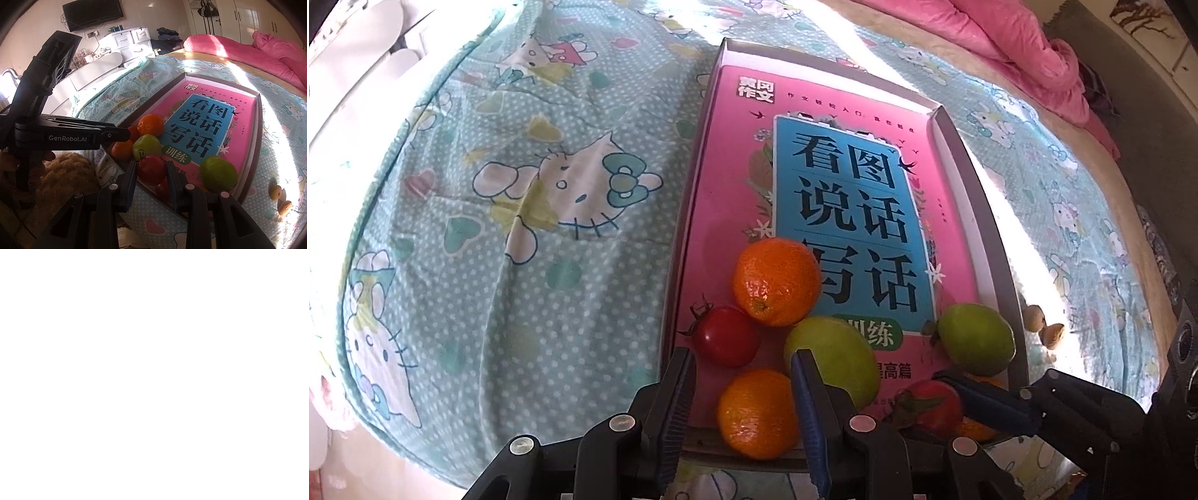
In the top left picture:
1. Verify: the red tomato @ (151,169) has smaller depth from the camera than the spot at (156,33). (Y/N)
Y
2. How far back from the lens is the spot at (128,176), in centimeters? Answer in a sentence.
From the lens, the spot at (128,176) is about 9.3 centimeters away.
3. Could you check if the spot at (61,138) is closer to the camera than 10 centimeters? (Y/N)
Y
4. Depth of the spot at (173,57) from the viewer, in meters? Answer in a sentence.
The spot at (173,57) appears at a camera distance of 0.478 meters.
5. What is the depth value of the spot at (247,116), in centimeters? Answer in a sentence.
The estimated depth of the spot at (247,116) from the camera is 18.7 centimeters.
